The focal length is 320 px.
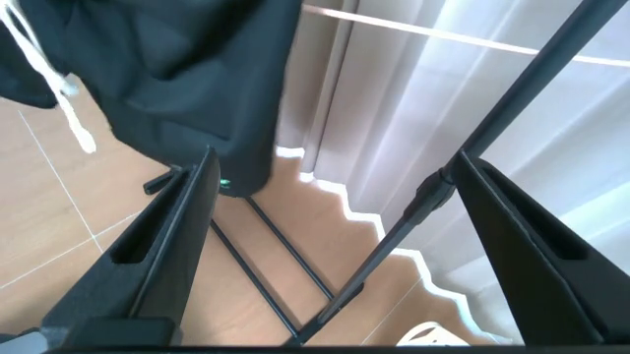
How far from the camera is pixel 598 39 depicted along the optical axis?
0.49 metres

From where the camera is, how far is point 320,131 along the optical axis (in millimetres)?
1157

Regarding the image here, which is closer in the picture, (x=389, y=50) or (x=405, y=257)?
(x=389, y=50)

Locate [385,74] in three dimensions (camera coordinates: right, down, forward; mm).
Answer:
(194, -280, 851)

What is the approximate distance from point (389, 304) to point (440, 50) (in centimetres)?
84.3

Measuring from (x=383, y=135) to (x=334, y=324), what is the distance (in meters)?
0.64

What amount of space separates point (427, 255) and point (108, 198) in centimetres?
117.2

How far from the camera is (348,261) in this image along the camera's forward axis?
117.6 centimetres

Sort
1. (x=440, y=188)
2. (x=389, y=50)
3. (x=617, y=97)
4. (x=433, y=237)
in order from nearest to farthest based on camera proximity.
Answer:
1. (x=440, y=188)
2. (x=617, y=97)
3. (x=389, y=50)
4. (x=433, y=237)

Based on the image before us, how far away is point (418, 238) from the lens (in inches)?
45.17

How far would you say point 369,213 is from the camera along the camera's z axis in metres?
1.29

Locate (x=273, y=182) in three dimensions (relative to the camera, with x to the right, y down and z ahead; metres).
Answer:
(-0.170, 0.021, 1.317)

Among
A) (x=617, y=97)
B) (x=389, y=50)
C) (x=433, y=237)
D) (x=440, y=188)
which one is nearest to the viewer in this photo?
(x=440, y=188)

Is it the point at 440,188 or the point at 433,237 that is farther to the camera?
the point at 433,237

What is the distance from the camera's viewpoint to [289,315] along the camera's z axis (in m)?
1.03

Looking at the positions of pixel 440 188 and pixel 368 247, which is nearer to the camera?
pixel 440 188

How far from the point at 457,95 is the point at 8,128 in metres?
1.55

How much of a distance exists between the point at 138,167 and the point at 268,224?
21.43 inches

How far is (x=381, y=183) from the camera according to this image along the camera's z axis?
1126 mm

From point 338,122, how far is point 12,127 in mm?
1229

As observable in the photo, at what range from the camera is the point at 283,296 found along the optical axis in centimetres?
106.3

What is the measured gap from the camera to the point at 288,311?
1037 millimetres

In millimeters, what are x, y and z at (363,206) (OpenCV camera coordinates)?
(200, 119, 1265)
